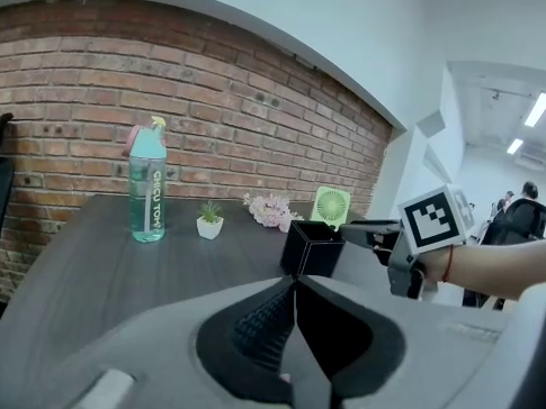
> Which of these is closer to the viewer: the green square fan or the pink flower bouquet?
The pink flower bouquet
